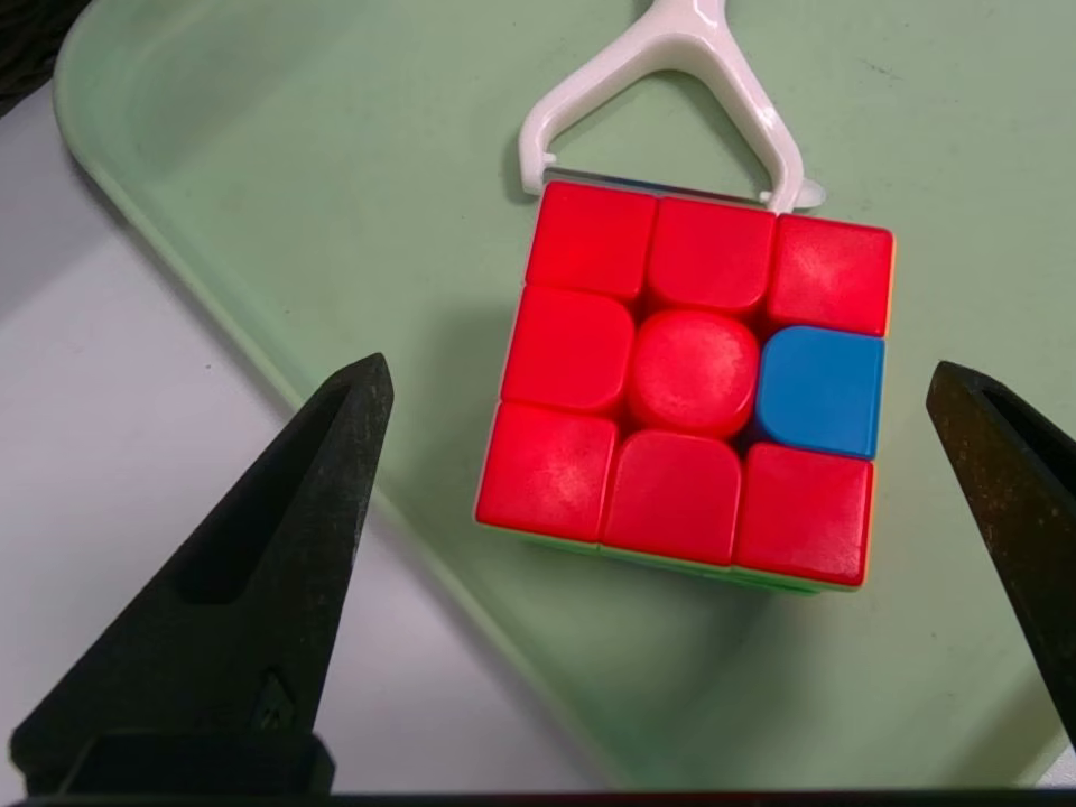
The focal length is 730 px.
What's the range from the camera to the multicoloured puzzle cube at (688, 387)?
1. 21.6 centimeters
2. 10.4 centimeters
2
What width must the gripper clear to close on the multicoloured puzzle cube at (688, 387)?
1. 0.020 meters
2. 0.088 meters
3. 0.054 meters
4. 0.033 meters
3
